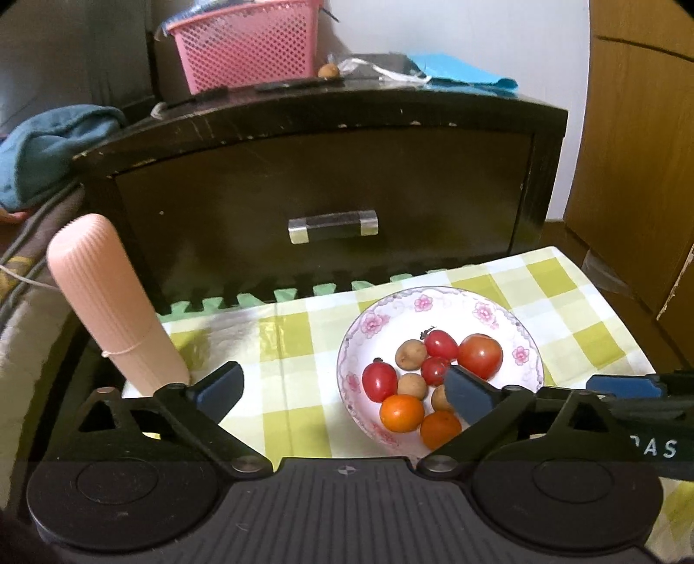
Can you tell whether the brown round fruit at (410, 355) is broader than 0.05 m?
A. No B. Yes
A.
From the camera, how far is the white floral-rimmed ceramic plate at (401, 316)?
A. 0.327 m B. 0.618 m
A.
